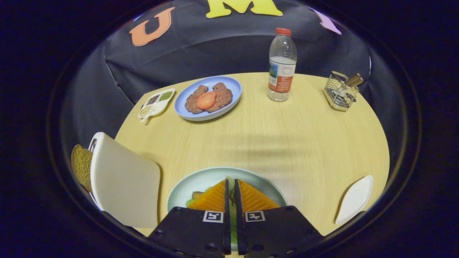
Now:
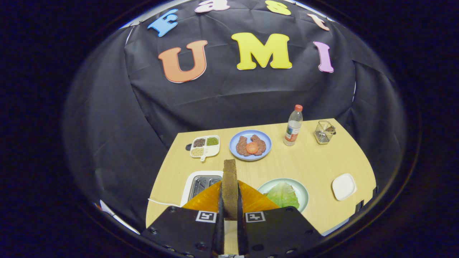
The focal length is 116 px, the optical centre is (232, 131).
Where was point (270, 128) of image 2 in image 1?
[251, 76]
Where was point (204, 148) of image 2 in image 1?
[153, 105]
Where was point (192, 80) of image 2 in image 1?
[156, 39]
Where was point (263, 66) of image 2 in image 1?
[241, 11]
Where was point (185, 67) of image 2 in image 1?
[150, 31]
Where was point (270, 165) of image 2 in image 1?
[229, 132]
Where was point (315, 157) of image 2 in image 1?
[324, 129]
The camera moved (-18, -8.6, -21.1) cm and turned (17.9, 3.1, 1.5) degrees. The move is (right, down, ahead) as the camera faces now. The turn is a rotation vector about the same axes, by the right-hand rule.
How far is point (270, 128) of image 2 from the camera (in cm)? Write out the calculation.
Same point in image 1: (251, 76)
Lens distortion: too large to triangulate
Depth ≈ 67.5 cm
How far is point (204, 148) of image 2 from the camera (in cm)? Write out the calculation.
Same point in image 1: (153, 105)
Lens distortion: too large to triangulate
Depth ≈ 56.4 cm
